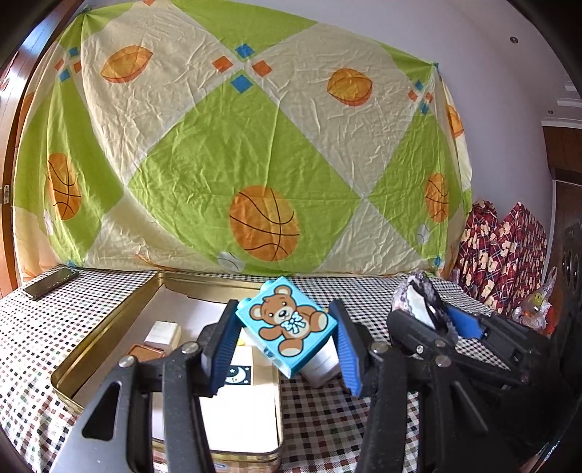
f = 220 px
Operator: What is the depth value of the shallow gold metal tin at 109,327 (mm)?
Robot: 188
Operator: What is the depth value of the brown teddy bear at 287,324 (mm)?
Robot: 97
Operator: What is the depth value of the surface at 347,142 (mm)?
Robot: 470
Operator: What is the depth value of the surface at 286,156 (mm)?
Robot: 443
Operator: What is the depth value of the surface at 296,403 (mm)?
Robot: 184
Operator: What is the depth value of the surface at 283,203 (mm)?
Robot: 465
